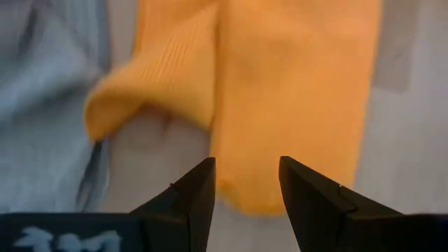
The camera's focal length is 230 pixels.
Suppose another picture is butted against this photo's right edge. Is the cloth near x=53, y=164 nearer that shared border than the opposite edge?
No
Could the gripper sweep through the whole right half of the photo and hit the part of the cloth near x=53, y=164?
No
